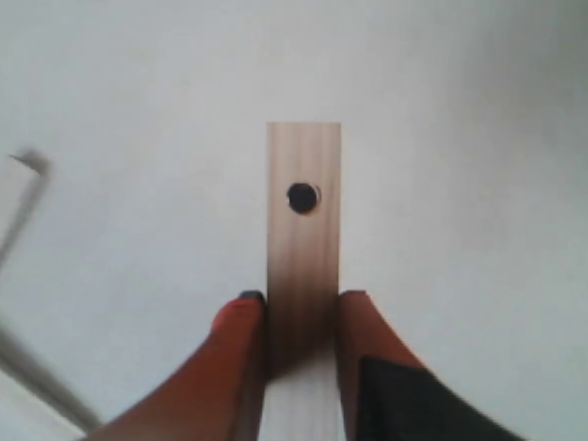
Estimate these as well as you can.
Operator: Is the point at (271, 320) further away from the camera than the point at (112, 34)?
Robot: No
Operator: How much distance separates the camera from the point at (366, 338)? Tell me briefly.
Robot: About 9.1 cm from the camera.
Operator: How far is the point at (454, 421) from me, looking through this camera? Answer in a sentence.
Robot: Its depth is about 6.6 cm.
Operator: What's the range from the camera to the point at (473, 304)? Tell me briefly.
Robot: Depth: 20.9 cm.
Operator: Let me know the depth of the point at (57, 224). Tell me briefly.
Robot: 23.5 cm, roughly.
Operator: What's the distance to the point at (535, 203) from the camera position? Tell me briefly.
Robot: Looks like 20.6 cm.
